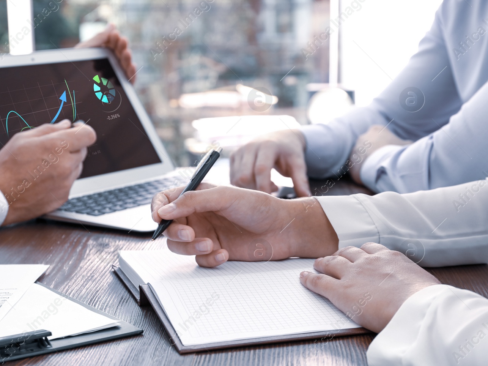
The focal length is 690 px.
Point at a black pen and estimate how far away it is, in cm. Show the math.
Position in the image: (193, 182)
Edge pixels: (151, 240), (218, 147)
Apparent size = sqrt((218 - 151)^2 + (240 - 147)^2) = 115 px
Physical size ≈ 11.1 cm
Distance from the camera = focal length * physical size / apparent size = 690 * 11.1 / 115 = 66.6 cm
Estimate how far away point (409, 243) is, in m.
0.682
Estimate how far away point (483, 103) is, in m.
0.804
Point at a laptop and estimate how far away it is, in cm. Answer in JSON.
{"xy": [71, 99], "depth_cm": 91.6}
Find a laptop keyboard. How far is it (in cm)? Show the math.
Position in the image: (119, 197)
Edge pixels: (58, 209), (184, 181)
Apparent size = sqrt((184 - 58)^2 + (209 - 181)^2) = 129 px
Physical size ≈ 16.9 cm
Distance from the camera = focal length * physical size / apparent size = 690 * 16.9 / 129 = 90.4 cm
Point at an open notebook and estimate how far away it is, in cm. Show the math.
Position in the image: (232, 301)
Edge pixels: (117, 273), (365, 330)
Apparent size = sqrt((365 - 117)^2 + (330 - 273)^2) = 254 px
Physical size ≈ 21.3 cm
Distance from the camera = focal length * physical size / apparent size = 690 * 21.3 / 254 = 57.9 cm
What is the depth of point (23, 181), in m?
0.834
